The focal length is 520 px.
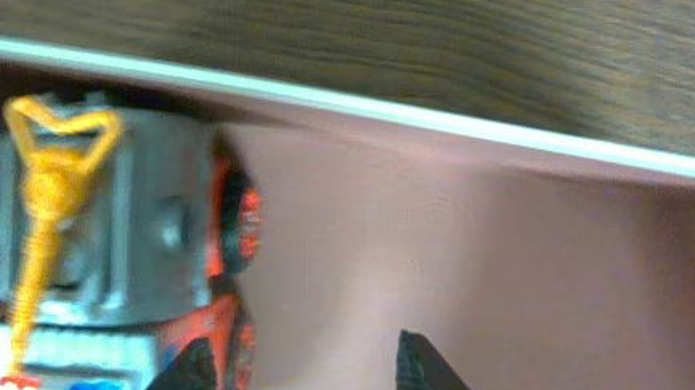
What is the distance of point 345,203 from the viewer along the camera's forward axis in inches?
7.19

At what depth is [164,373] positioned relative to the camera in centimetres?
7.6

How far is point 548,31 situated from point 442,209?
70 millimetres

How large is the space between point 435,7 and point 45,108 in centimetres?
13.1

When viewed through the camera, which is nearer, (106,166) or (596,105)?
(106,166)

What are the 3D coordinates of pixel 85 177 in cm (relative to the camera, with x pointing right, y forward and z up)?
(-5.8, 11.0, 0.4)

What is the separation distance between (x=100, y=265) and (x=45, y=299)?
15 millimetres

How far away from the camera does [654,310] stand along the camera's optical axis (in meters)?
0.184

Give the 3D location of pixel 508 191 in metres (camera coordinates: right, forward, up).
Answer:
(0.053, 0.183, 0.001)

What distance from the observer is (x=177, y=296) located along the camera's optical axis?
0.415 ft

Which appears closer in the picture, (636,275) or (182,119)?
(182,119)

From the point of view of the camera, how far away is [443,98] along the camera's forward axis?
0.598 ft

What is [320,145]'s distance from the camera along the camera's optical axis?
7.15 inches

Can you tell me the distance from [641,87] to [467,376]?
0.113m

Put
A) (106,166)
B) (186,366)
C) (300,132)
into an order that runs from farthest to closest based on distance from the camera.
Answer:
(300,132) → (106,166) → (186,366)

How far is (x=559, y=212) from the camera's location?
0.183 metres

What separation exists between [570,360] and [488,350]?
2.7 cm

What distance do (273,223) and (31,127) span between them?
0.090 meters

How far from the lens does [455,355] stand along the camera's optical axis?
0.184 meters

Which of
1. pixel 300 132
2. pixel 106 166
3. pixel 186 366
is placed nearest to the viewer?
pixel 186 366

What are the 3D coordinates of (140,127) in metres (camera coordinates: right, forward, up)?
(-0.047, 0.113, 0.015)

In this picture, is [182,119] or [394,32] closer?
[182,119]

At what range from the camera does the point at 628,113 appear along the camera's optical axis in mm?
183
